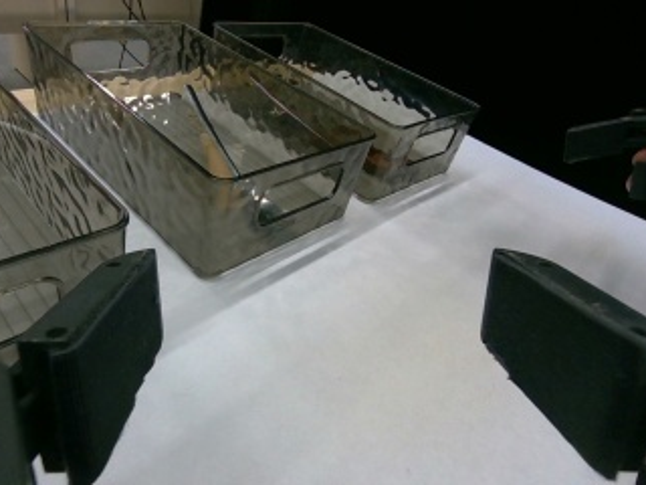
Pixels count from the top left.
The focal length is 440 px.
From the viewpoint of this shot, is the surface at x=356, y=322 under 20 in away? Yes.
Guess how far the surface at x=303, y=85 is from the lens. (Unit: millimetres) Around 404 mm.
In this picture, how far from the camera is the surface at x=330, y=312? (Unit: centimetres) Around 28.6 cm.
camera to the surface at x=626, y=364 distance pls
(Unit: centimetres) Around 6.7 cm.
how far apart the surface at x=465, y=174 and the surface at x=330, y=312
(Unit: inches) Around 11.7 in.
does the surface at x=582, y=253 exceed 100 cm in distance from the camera No.
